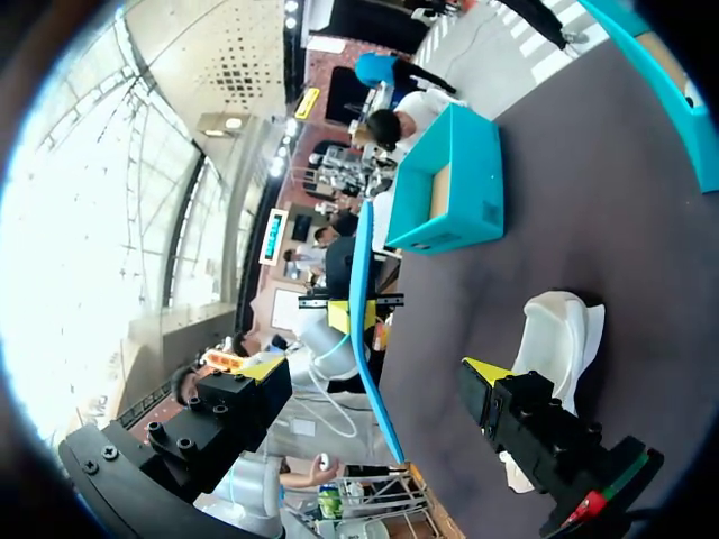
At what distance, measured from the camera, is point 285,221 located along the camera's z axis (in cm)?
671.3

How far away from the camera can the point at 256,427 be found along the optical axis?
0.240ft

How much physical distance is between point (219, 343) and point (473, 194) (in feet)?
25.010

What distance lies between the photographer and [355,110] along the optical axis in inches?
201.86

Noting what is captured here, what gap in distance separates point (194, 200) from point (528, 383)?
681.0 cm

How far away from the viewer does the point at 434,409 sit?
0.531 metres

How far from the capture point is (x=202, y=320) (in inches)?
203.68

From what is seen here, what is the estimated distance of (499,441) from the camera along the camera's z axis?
62 mm

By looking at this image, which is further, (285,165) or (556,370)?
(285,165)

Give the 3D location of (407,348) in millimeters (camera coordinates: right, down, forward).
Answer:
(108, 247, 779)

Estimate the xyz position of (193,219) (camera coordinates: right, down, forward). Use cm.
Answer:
(-469.2, -146.7, 466.2)

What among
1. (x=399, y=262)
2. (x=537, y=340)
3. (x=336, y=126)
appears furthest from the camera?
(x=336, y=126)

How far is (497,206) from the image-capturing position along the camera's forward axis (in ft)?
1.375

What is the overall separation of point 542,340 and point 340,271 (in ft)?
0.888

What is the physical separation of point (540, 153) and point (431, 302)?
49.3 centimetres

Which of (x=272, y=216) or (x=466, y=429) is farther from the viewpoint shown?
(x=272, y=216)

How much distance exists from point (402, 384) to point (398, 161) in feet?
12.118

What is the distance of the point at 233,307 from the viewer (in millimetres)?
6436

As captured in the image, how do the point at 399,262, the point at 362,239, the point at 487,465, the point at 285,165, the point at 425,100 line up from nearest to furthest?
the point at 362,239
the point at 487,465
the point at 425,100
the point at 399,262
the point at 285,165

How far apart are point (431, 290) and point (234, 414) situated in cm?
66.2

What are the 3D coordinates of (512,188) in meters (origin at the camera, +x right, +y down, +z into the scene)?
(0.282, -0.181, 0.403)

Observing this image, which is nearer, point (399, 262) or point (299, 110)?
point (399, 262)

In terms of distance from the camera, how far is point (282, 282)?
265.89 inches
